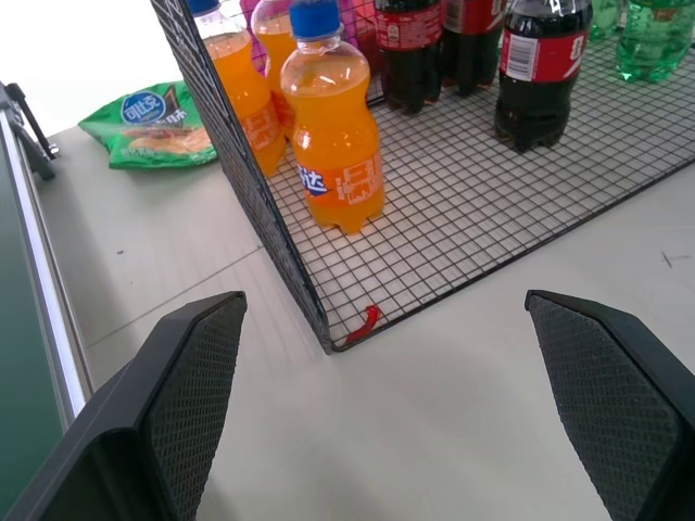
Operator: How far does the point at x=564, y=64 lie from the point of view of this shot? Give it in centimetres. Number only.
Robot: 31.2
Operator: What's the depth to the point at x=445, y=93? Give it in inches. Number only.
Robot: 18.2
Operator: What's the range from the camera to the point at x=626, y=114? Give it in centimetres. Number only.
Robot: 39.2
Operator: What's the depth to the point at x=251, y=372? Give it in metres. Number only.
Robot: 0.270
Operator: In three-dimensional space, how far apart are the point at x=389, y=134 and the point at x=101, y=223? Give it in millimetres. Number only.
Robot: 297
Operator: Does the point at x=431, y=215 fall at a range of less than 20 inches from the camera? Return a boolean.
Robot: true
